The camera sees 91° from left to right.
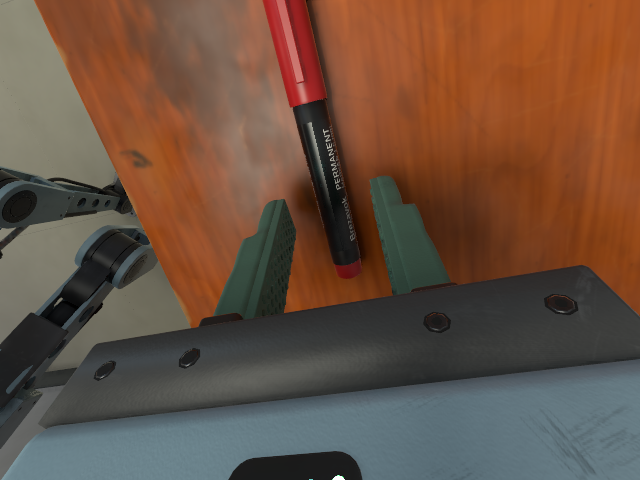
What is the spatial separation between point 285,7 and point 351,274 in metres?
0.124

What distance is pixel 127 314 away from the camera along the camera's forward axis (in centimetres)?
123.2

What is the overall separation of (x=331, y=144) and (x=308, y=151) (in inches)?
0.44

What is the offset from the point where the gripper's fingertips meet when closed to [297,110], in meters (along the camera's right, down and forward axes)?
(-0.015, -0.042, -0.010)

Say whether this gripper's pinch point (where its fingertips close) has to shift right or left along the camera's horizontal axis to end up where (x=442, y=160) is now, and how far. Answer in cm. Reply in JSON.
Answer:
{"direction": "right", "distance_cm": 5.7}

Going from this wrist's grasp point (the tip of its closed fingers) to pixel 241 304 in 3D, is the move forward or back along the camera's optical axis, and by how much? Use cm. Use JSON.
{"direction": "back", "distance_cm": 5.8}

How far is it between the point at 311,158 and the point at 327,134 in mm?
13

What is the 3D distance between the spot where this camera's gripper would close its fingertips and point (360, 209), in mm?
28

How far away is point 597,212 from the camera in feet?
0.539

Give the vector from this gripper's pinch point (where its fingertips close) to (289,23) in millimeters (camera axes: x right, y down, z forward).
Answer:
(-17, -69, -28)

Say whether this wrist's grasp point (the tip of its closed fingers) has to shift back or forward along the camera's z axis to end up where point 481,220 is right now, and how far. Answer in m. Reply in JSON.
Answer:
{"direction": "forward", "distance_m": 0.019}

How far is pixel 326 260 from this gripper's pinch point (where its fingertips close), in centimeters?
4.6

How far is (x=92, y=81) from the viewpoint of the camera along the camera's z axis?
0.158 metres

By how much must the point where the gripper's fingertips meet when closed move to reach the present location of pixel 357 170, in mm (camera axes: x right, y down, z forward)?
(14, -20, 13)

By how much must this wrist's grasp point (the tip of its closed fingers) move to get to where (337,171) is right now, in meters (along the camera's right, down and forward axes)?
(0.003, -0.017, 0.001)

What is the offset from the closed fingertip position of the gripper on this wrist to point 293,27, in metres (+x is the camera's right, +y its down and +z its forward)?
(-0.016, -0.069, -0.025)

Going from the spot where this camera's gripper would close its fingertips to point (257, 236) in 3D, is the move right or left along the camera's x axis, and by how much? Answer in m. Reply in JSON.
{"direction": "left", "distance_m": 0.030}

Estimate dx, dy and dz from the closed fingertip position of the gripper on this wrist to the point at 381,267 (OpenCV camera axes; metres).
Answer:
(0.031, 0.033, 0.035)

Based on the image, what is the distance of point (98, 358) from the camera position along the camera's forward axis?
73 millimetres

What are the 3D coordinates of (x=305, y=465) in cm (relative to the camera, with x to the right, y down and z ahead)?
(-0.2, 3.1, 4.3)
